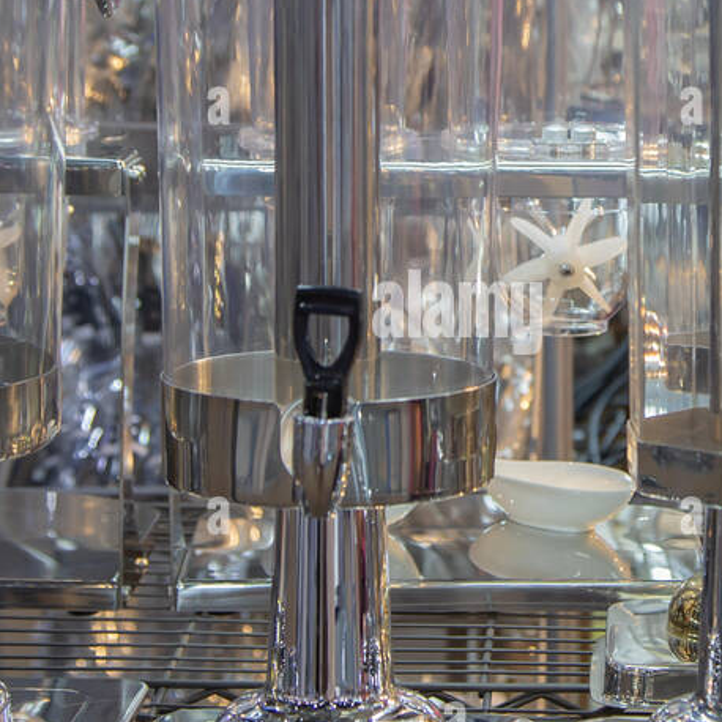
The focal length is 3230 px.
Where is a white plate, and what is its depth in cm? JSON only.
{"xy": [560, 492], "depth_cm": 187.7}
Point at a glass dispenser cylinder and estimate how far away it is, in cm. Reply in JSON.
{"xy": [331, 183], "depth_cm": 149.5}
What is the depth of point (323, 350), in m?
1.466
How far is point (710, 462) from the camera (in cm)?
148.5
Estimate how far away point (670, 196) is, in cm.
152.7
